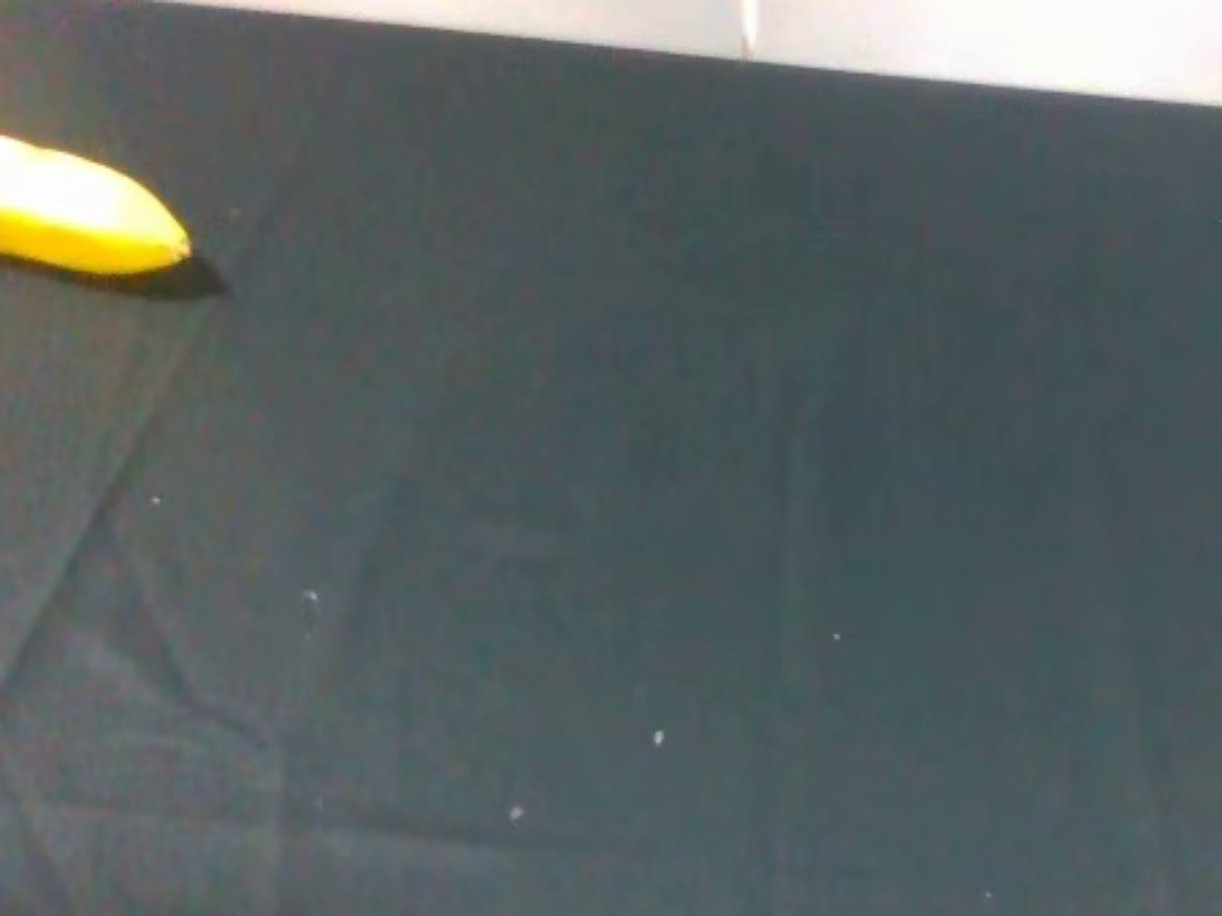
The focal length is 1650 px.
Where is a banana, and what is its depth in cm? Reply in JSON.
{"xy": [71, 215], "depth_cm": 52.9}
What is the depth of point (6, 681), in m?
0.438
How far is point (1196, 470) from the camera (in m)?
0.526
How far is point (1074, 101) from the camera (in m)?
0.654
